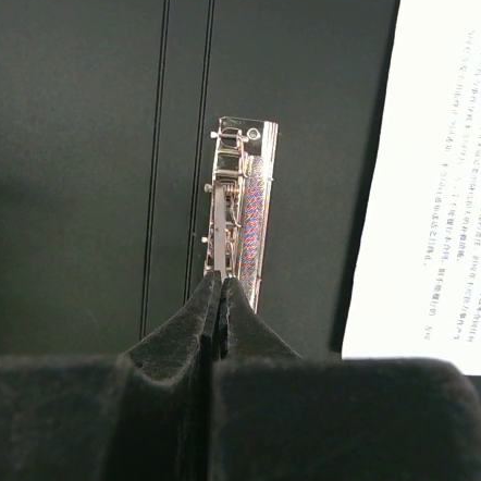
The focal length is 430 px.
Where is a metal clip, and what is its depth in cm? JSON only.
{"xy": [239, 187], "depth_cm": 19.9}
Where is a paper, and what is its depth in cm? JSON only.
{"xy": [471, 272], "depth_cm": 22.2}
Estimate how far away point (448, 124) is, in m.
0.210
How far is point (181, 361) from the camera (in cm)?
7.7
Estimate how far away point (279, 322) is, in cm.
21.4
